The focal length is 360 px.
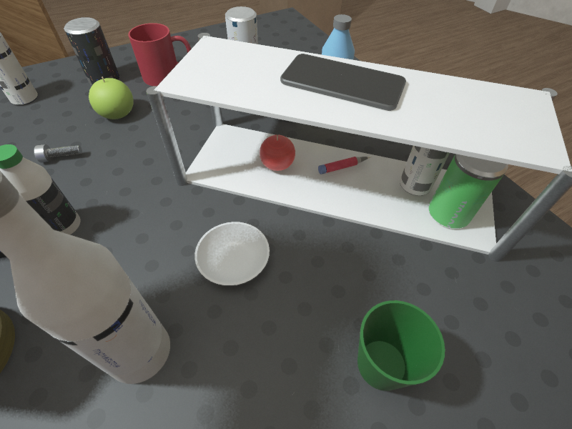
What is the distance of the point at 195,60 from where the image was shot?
0.520 m

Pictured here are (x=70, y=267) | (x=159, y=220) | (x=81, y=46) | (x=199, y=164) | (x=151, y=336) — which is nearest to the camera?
(x=70, y=267)

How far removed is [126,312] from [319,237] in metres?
0.303

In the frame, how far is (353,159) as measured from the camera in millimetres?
621

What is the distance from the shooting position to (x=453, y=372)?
1.404 feet

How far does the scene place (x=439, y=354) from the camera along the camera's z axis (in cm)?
35.7

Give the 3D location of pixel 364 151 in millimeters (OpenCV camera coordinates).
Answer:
(147, -119, 667)

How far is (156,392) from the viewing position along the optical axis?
0.410 metres

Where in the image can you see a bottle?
(38, 190)

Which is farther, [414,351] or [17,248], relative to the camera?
[414,351]

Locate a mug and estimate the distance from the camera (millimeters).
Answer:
(155, 51), 728 millimeters

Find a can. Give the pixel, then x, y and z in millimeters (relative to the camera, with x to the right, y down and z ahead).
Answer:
(464, 190), at (243, -33, 485)

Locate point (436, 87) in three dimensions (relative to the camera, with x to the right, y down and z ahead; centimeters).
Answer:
(20.6, -17.4, 48.6)

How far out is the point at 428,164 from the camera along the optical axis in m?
0.531

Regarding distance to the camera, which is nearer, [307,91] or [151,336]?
[151,336]

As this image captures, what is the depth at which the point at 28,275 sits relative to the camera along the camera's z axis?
245 millimetres

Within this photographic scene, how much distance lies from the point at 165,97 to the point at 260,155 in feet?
1.016

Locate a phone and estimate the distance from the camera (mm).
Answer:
(344, 81), 477 mm

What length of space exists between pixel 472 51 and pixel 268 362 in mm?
2725

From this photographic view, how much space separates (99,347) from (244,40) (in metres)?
0.665

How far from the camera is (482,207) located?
579 mm
